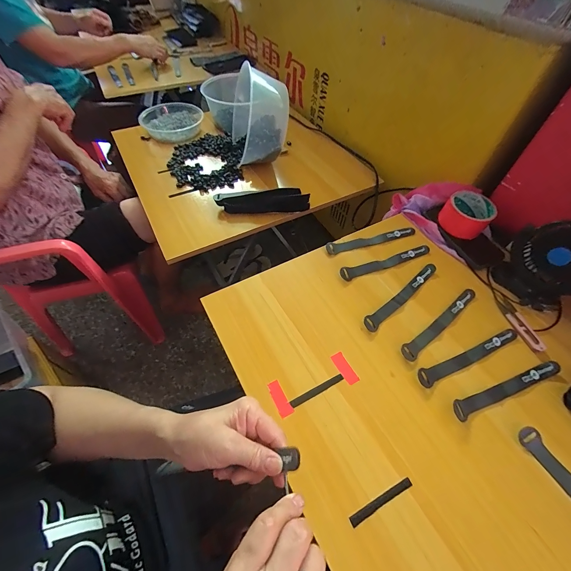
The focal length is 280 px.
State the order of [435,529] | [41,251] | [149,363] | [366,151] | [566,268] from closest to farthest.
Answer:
[435,529], [566,268], [41,251], [366,151], [149,363]

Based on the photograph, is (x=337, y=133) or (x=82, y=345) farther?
(x=82, y=345)

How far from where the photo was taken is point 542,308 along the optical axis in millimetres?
480

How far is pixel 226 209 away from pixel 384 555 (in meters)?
0.652

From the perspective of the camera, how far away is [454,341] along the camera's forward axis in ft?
1.459

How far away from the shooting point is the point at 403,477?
1.110 feet

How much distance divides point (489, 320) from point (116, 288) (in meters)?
0.868

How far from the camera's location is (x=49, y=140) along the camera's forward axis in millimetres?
739

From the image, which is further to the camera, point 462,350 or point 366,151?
point 366,151

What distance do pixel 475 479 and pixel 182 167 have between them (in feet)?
2.886

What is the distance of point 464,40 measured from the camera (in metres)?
0.545

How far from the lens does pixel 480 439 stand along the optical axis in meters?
0.359

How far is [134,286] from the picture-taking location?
797 mm

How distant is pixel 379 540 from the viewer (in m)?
0.304

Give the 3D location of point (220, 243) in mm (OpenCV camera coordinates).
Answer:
(-147, -95, 637)

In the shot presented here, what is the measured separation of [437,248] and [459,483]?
1.303 feet

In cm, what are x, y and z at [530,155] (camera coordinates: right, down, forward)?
(44.6, -23.7, 51.4)

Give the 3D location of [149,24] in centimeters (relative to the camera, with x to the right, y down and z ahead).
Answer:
(-70.5, -134.8, 145.7)

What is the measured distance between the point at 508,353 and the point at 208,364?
0.847m

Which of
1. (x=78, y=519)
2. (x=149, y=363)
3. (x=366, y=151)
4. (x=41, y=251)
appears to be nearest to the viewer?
(x=78, y=519)

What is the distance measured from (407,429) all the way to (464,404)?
0.293 feet

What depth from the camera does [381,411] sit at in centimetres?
38.1
